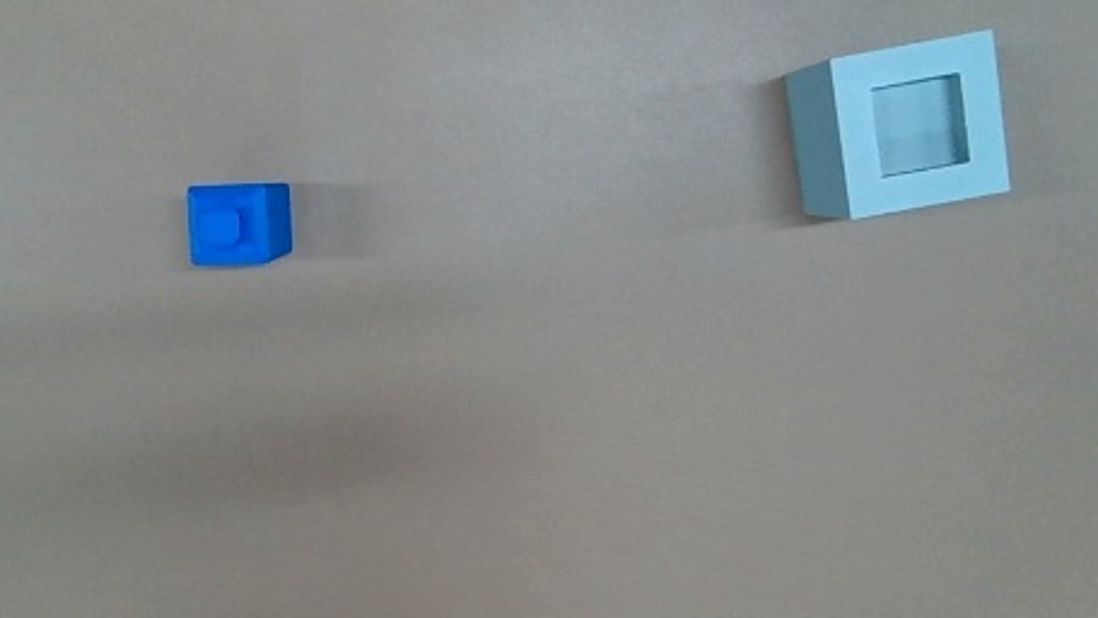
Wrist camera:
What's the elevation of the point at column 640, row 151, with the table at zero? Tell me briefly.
Its height is 0.000 m.
